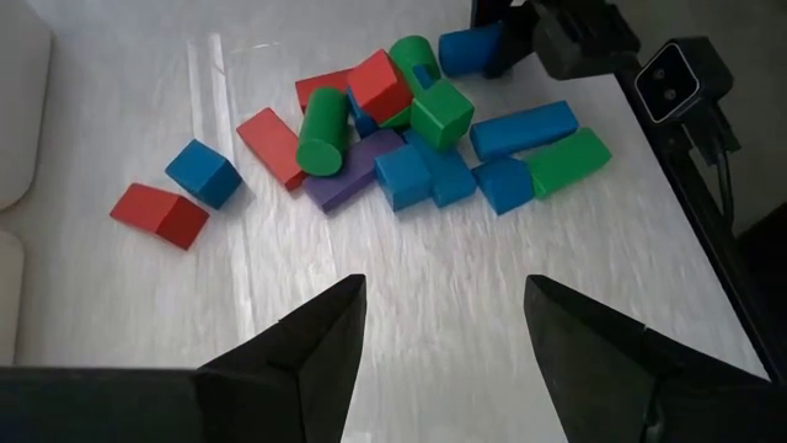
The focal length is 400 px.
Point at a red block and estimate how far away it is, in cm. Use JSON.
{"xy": [151, 209], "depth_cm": 25.8}
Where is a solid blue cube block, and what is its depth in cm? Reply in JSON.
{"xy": [525, 129], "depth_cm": 28.6}
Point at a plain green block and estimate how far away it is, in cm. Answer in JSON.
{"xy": [569, 159], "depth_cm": 27.8}
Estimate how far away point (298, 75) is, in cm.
32.2
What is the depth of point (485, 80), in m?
0.321
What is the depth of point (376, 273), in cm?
26.4
